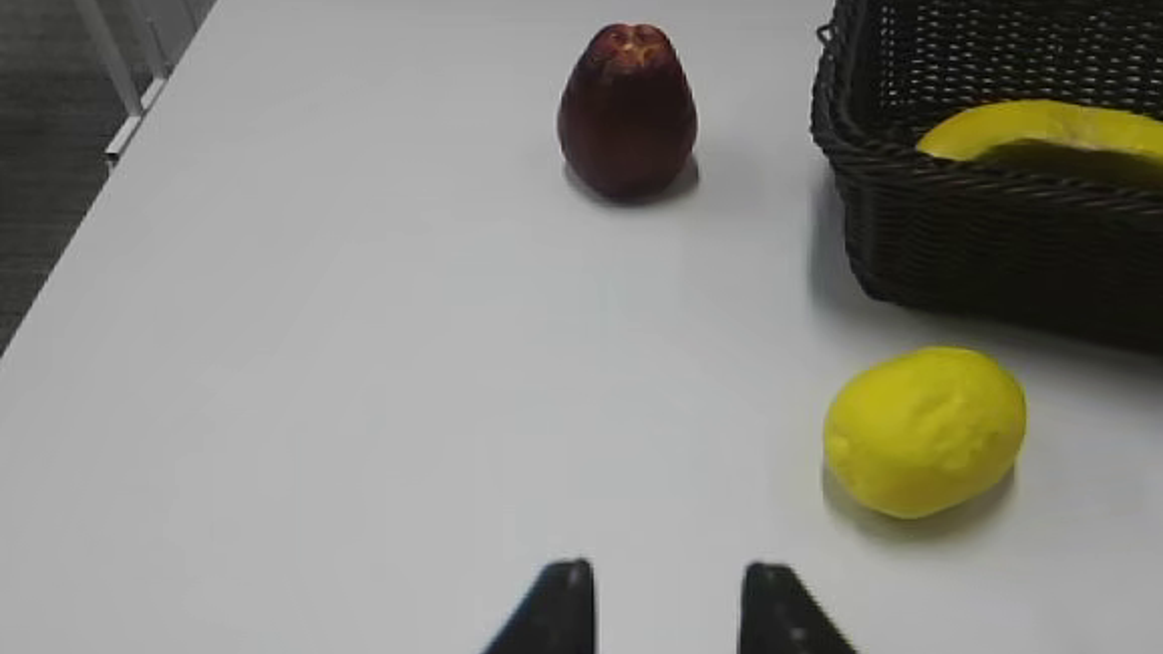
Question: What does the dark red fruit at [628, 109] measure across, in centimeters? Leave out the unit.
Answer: 6.7

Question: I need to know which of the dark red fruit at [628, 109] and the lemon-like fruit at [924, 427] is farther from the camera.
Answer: dark red fruit

